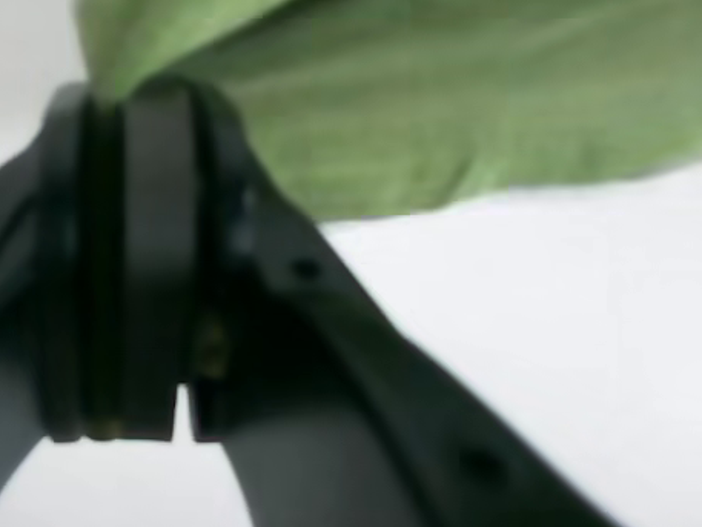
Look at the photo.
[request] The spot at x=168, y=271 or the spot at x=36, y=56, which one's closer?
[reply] spot at x=168, y=271
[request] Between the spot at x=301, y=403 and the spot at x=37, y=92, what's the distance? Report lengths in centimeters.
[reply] 18.0
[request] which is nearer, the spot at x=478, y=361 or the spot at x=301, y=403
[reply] spot at x=301, y=403
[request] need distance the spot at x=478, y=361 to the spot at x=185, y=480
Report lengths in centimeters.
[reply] 8.6
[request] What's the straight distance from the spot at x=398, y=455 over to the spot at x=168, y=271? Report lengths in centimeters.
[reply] 3.6
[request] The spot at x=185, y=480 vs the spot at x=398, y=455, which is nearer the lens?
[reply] spot at x=398, y=455
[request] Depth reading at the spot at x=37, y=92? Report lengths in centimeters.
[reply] 22.9
